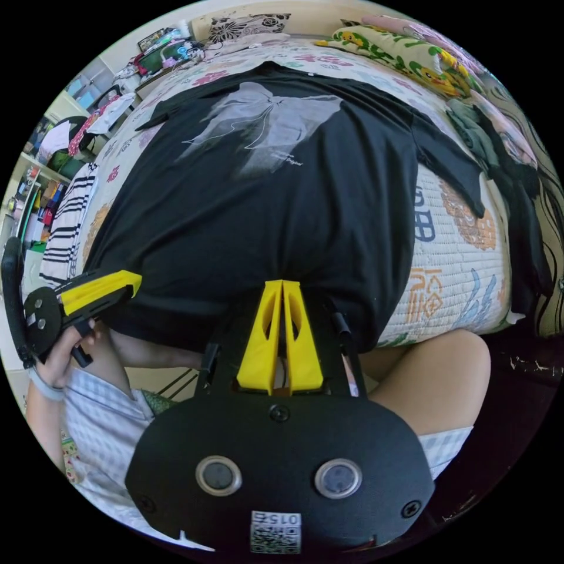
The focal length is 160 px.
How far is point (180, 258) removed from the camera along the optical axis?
177mm

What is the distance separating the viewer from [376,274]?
0.511 ft

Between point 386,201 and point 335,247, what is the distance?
0.307 ft

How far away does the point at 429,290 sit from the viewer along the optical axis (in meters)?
0.157

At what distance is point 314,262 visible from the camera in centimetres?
16.8

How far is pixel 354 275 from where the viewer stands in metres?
0.161

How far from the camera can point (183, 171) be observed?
0.185 meters

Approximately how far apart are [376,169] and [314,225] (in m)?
0.125

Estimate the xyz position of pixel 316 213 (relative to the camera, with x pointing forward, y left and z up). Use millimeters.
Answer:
(170, -39, 80)

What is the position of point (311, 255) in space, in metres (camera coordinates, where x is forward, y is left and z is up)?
(0.168, -0.031, 0.032)

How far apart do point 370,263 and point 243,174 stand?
0.186 meters

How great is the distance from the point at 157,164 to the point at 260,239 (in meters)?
0.252

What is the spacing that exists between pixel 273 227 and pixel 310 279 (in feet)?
0.228

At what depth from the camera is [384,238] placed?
15.8cm

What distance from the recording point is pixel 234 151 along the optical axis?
0.183 metres

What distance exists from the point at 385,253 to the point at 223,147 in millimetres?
265

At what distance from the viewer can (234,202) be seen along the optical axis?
17.7 cm

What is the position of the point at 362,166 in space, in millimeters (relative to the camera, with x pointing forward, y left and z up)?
(165, -106, 155)
